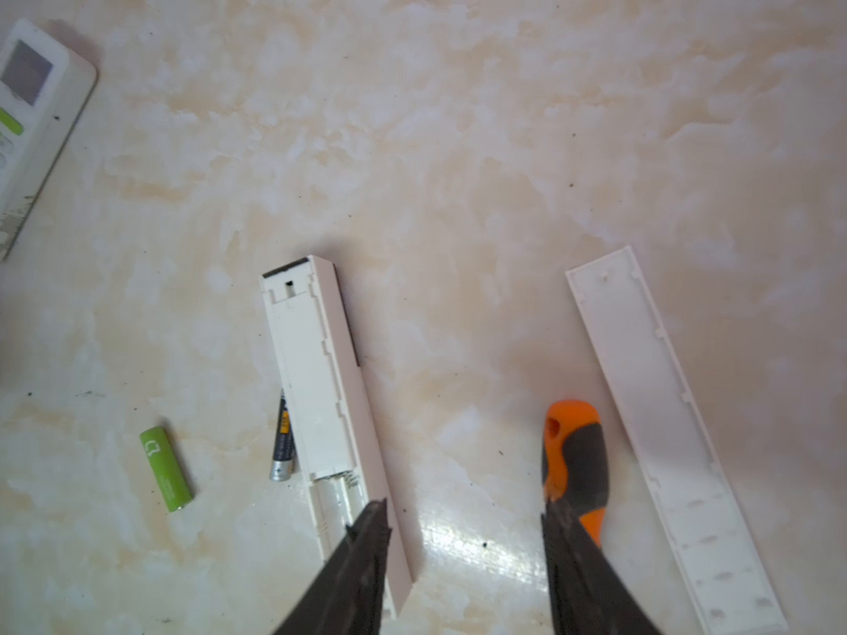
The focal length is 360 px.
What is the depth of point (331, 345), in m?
0.158
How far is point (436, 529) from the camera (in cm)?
16.7
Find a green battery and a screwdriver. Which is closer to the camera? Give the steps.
Green battery: pixel (167, 470), depth ≈ 19.0 cm
Screwdriver: pixel (575, 456), depth ≈ 13.2 cm
Depths: 13.2 < 19.0
Closer to the camera: screwdriver
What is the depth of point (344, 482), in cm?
15.7
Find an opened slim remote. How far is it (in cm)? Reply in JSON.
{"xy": [330, 396], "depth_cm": 15.6}
